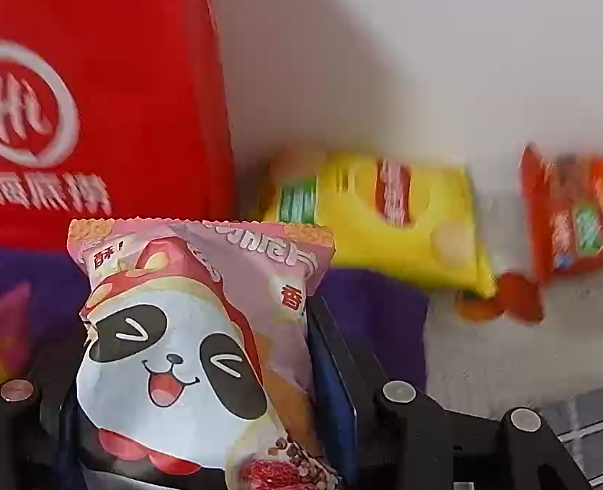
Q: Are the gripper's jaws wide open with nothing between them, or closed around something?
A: The gripper looks closed around a snack bag.
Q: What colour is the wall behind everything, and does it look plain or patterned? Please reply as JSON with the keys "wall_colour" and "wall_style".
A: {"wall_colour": "white", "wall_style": "plain"}
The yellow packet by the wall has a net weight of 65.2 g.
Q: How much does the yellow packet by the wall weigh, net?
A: The yellow packet has a net weight of 65.2 g.
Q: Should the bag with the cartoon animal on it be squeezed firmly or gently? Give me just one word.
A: Gently
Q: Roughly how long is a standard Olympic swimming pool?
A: 50 metres
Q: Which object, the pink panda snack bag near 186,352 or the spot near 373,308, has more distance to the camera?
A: The spot near 373,308
